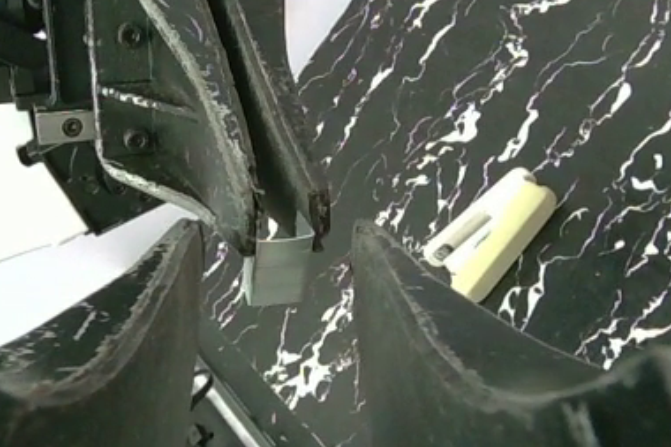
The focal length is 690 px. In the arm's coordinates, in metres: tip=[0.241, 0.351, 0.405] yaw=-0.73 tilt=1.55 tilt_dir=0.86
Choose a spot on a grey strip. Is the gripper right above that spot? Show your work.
Grey strip: at (281, 272)
Where the gripper would land: (279, 240)
Error right in the picture ≈ -0.001 m
Error up in the picture ≈ -0.006 m
Picture right, in the arm's axes = (cos(yaw), sin(yaw)) = (cos(-0.73), sin(-0.73)) = (0.745, -0.667)
Picture up, in the arm's axes = (-sin(yaw), cos(yaw)) = (0.667, 0.745)
Move = error right * picture right + error up * picture up = -0.001 * (0.745, -0.667) + (-0.006) * (0.667, 0.745) = (-0.005, -0.004) m
New position = tip + move = (0.241, 0.351) + (-0.005, -0.004) = (0.236, 0.347) m
Length of the move = sqrt((-0.005)^2 + (-0.004)^2) = 0.006 m
Lined up (within 0.02 m)? 0.006 < 0.02, so yes
